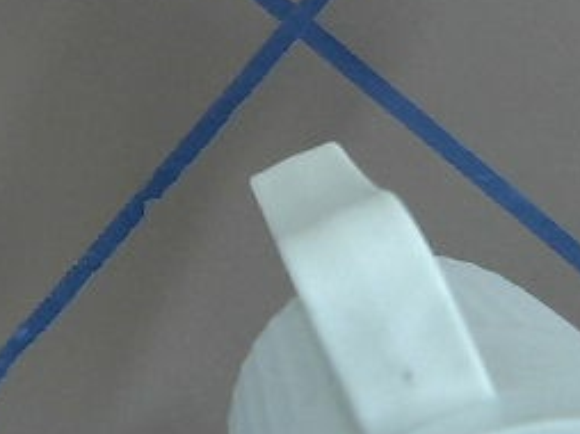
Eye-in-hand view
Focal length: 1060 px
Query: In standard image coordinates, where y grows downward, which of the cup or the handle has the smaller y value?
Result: the handle
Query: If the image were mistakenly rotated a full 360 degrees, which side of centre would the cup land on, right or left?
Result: right
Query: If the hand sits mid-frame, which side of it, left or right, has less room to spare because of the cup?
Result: right
